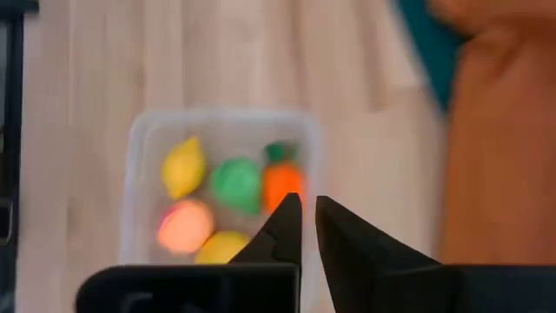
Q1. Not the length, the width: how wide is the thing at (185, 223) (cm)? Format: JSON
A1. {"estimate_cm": 5.4}

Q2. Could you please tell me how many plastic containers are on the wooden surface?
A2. Just one

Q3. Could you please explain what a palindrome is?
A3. A palindrome is a word or phrase that reads the same forwards and backwards.

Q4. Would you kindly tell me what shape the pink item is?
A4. Roughly round

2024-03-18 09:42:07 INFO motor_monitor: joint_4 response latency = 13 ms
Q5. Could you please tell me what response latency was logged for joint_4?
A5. 13 ms

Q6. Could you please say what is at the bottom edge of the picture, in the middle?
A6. It is a black gripper, with its dark fingers pointing up into the view.

